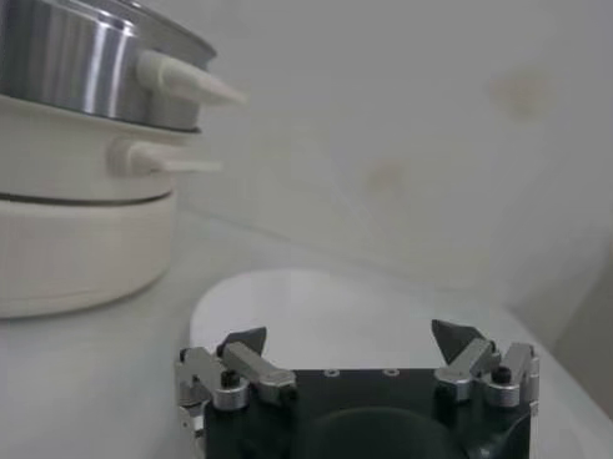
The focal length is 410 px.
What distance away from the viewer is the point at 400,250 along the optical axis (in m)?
0.654

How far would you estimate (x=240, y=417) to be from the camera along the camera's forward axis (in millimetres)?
141

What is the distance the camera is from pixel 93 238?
29.9cm

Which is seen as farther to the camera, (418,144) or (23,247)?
(418,144)

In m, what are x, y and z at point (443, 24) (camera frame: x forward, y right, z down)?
(0.588, 0.200, -0.298)

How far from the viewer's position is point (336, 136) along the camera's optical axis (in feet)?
2.066

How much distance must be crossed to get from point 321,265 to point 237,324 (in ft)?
0.874

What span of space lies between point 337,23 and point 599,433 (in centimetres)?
59.0

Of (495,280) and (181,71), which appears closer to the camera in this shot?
(181,71)

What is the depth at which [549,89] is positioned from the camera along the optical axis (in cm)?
59.0

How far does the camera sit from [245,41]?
0.626 meters

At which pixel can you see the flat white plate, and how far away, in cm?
[342, 306], 44.3 cm

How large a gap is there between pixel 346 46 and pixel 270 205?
0.864 ft

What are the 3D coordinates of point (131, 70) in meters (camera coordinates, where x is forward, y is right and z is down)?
(0.277, -0.114, -0.104)

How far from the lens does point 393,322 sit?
44.7 centimetres

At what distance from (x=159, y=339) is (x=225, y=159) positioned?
387 millimetres

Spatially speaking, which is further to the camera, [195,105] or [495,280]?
[495,280]

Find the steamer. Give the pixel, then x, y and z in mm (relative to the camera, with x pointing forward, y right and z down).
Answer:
(44, 62), at (242, -148, -94)

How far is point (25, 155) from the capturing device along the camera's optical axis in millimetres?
255
